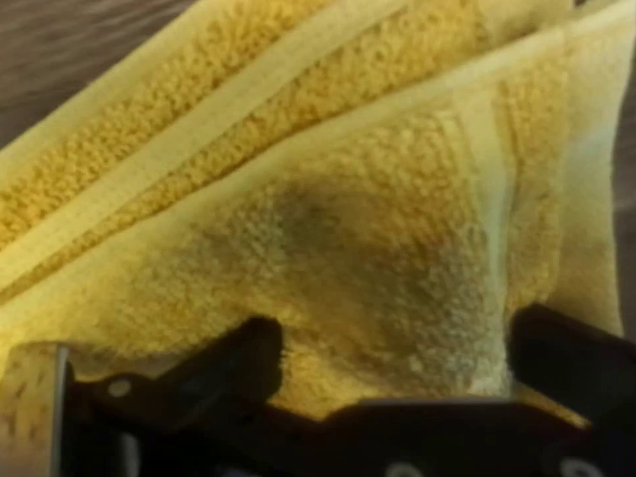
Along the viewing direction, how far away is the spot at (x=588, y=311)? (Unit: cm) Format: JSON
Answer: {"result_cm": 14.2}
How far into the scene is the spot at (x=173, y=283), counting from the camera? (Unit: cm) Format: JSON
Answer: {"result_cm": 12.3}
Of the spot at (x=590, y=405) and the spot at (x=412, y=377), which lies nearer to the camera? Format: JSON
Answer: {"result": "spot at (x=590, y=405)"}
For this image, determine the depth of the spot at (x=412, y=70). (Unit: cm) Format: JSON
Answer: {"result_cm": 11.5}
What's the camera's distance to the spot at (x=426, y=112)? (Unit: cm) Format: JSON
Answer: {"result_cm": 11.7}
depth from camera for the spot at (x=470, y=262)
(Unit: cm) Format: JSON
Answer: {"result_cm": 13.0}
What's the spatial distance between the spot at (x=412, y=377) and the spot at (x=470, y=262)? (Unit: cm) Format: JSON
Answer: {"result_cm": 3.6}
